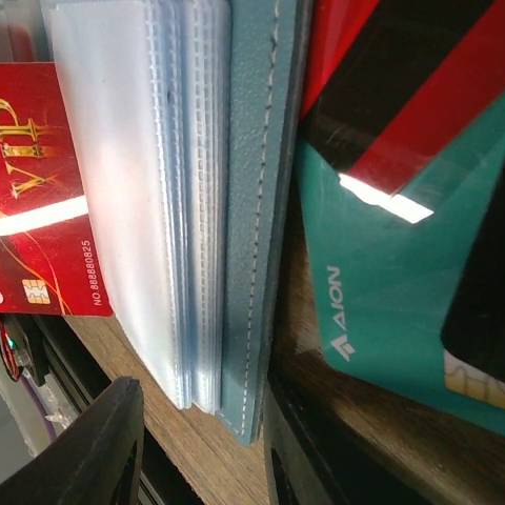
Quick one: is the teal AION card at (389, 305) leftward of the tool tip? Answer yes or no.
no
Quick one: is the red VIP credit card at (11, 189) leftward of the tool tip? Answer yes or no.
yes
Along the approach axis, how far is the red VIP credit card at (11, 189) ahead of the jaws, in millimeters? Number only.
46
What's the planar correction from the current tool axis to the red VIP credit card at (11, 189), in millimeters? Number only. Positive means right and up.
[-58, 37]
